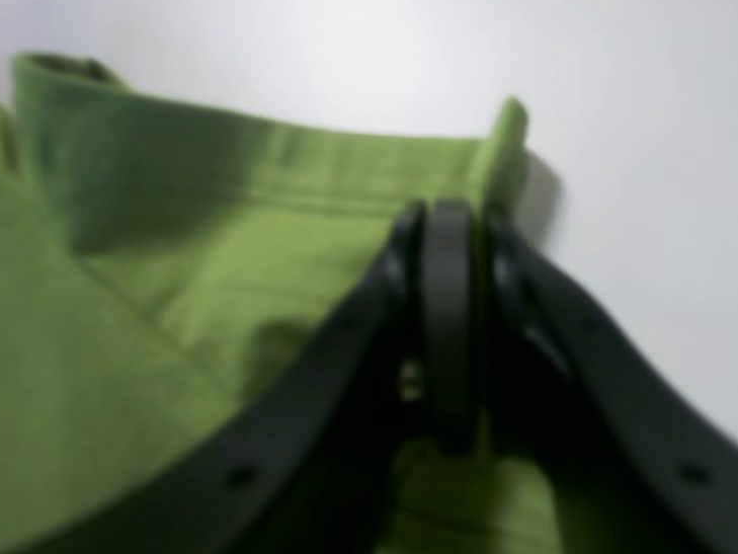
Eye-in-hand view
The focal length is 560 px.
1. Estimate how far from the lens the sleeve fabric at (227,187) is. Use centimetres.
13.6 centimetres
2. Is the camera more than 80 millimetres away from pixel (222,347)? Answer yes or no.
yes
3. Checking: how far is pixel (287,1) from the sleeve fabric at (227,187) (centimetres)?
4.8 centimetres
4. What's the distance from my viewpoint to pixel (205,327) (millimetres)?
132 millimetres
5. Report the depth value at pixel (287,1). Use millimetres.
141 millimetres
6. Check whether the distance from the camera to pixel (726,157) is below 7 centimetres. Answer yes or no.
no
